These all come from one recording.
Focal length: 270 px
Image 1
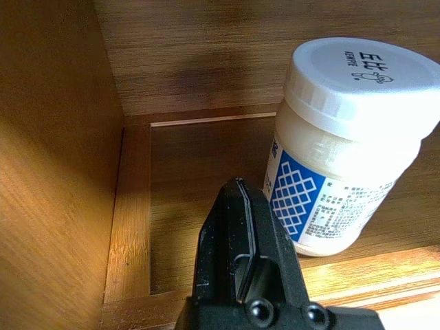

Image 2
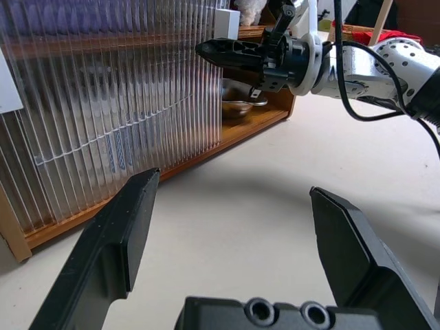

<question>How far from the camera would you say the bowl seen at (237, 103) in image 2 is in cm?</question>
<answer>43.4 cm</answer>
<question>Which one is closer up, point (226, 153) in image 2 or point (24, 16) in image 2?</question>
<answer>Point (24, 16) in image 2</answer>
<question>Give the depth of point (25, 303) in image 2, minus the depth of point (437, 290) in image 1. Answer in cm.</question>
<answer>5.0 cm</answer>
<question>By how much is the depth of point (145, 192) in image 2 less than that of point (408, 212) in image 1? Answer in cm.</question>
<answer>10.5 cm</answer>
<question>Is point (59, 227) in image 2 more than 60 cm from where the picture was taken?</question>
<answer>No</answer>
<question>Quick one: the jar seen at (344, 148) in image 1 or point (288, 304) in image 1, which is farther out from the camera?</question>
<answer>The jar seen at (344, 148) in image 1</answer>
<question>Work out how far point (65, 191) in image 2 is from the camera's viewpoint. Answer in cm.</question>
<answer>23.4 cm</answer>
